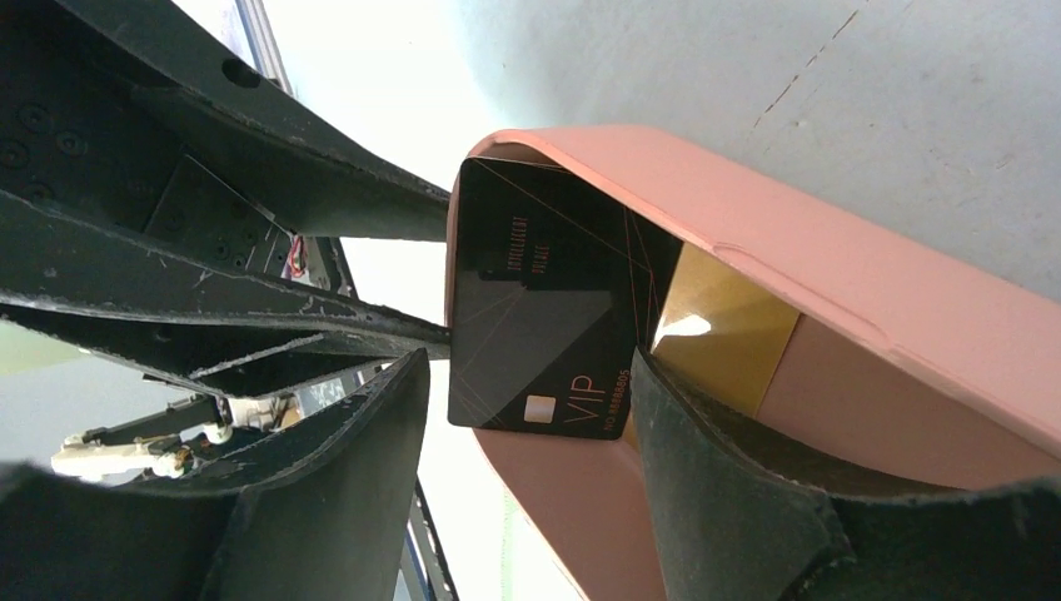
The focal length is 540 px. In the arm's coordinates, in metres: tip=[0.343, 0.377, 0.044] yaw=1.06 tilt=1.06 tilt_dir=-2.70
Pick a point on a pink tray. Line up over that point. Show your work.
Pink tray: at (876, 288)
Spot straight below the gripper: (529, 361)
Error right in the picture ≈ 0.081 m
Error up in the picture ≈ 0.044 m
Picture right, in the arm's axes = (cos(yaw), sin(yaw)) = (cos(1.06), sin(1.06)) = (0.489, 0.872)
Picture up, in the arm's axes = (-sin(yaw), cos(yaw)) = (-0.872, 0.489)
Move = error right * picture right + error up * picture up = 0.081 * (0.489, 0.872) + 0.044 * (-0.872, 0.489) = (0.001, 0.092) m
Goal = tip + move = (0.343, 0.377) + (0.001, 0.092) = (0.344, 0.469) m
Length of the move = sqrt(0.001^2 + 0.092^2) = 0.092 m
Lined up before moving (within 0.02 m)? 0.092 >= 0.02, so no
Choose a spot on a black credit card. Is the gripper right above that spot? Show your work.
Black credit card: at (538, 302)
Spot straight below the gripper: (529, 361)
Error right in the picture ≈ 0.005 m
Error up in the picture ≈ 0.019 m
Picture right, in the arm's axes = (cos(yaw), sin(yaw)) = (cos(1.06), sin(1.06)) = (0.489, 0.872)
Picture up, in the arm's axes = (-sin(yaw), cos(yaw)) = (-0.872, 0.489)
Move = error right * picture right + error up * picture up = 0.005 * (0.489, 0.872) + 0.019 * (-0.872, 0.489) = (-0.014, 0.014) m
Goal = tip + move = (0.343, 0.377) + (-0.014, 0.014) = (0.329, 0.391) m
Length of the move = sqrt((-0.014)^2 + 0.014^2) = 0.01980 m
Lined up (within 0.02 m)? 0.01980 < 0.02, so yes
